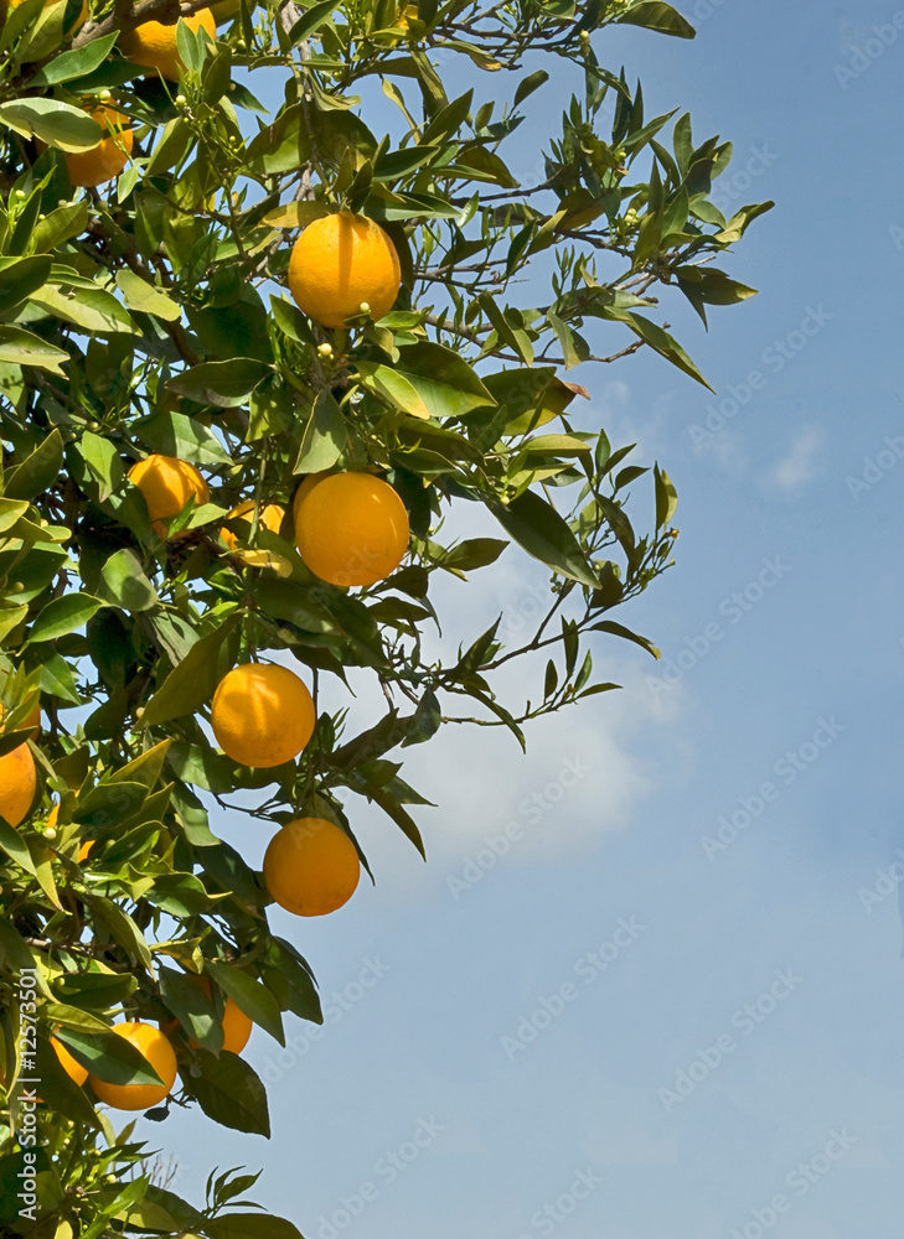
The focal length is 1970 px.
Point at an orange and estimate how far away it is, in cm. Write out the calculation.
Location: (344, 269)
Endpoints: (289, 281), (397, 258)
Span in pixels = √((397 − 289)² + (281 − 258)²) = 110 px
Physical span ≈ 7.1 cm
Distance from the camera = focal length × physical span / span in pixels = 1970 × 7.1 / 110 = 127.2 cm
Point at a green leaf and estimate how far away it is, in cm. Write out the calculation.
Location: (428, 382)
Endpoints: (358, 369), (492, 398)
Span in pixels = √((492 − 358)² + (398 − 369)²) = 137 px
Physical span ≈ 9.2 cm
Distance from the camera = focal length × physical span / span in pixels = 1970 × 9.2 / 137 = 132.3 cm
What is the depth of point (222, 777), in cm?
145.3
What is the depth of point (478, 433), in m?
1.361
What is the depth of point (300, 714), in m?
1.374
